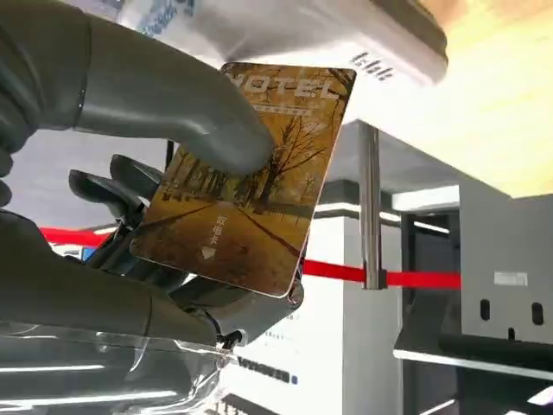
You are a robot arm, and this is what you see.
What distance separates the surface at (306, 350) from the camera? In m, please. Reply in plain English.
Looks like 3.17 meters.
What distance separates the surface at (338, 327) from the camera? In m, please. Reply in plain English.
Looks like 3.03 meters.
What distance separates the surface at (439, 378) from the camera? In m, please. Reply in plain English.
Looks like 3.69 meters.
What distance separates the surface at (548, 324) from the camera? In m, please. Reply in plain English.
Looks like 0.81 meters.
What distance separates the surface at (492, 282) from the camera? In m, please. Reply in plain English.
Looks like 0.89 meters.
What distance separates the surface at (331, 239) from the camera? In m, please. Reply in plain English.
Looks like 3.18 meters.
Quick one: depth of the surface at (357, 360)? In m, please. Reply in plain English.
It's 3.13 meters away.
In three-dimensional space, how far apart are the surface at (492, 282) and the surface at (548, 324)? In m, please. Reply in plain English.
Approximately 0.13 meters.
